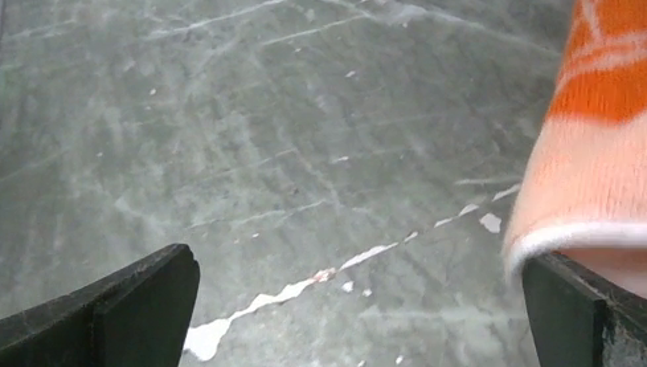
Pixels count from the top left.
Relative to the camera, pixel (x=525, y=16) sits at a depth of 25cm.
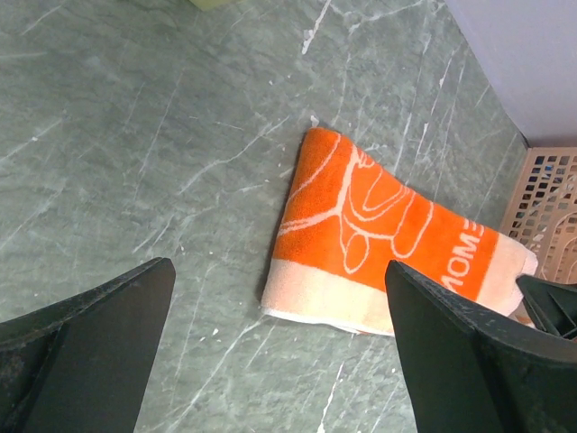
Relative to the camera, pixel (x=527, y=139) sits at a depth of 76cm.
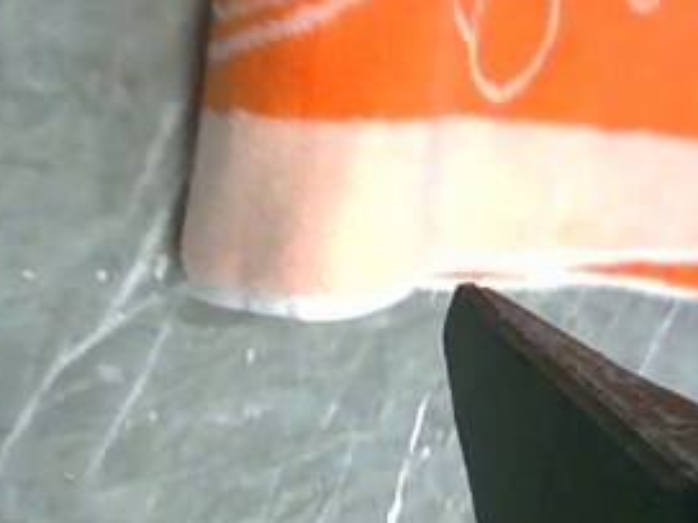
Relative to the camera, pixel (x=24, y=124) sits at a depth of 26cm.
